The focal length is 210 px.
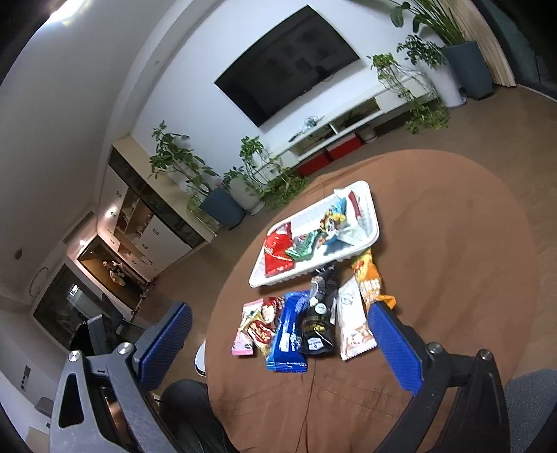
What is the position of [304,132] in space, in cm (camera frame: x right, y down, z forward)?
(24.4, -101.9, 181.7)

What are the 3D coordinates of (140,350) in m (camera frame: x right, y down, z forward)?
(-0.056, 0.045, 0.065)

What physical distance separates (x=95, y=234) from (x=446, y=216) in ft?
19.201

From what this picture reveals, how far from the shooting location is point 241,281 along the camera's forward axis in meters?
0.525

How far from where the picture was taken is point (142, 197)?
280.9 cm

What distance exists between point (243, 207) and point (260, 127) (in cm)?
93.5

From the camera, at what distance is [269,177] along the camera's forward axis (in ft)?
7.003

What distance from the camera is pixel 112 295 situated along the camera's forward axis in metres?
3.589

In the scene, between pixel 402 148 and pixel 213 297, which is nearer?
pixel 402 148

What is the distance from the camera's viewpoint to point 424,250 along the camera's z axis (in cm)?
23.4

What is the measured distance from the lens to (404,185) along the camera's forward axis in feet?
1.128

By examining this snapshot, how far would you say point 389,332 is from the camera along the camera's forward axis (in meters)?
0.084

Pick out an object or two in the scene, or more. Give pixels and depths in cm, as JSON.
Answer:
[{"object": "green candy", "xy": [299, 249], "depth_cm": 42.1}, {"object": "panda packet", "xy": [333, 222], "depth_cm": 35.0}, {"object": "white tray", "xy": [368, 196], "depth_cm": 35.4}, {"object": "red packet", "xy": [274, 253], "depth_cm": 43.5}]

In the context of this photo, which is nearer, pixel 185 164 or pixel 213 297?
pixel 213 297

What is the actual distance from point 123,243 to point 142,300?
1.344m

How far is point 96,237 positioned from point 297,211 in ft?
17.854

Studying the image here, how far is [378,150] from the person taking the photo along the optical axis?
149.3 centimetres

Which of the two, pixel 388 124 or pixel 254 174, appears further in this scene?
pixel 254 174
